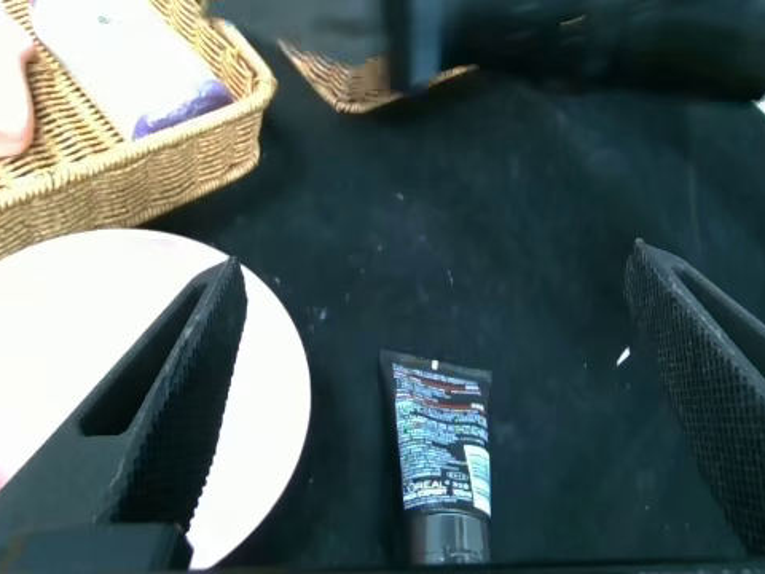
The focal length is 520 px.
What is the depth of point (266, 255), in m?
0.323
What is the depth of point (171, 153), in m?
0.276
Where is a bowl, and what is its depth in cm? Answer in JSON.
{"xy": [34, 354], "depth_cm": 23.4}
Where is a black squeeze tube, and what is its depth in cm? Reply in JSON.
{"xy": [437, 455], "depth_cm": 27.2}
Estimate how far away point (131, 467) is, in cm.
6.9
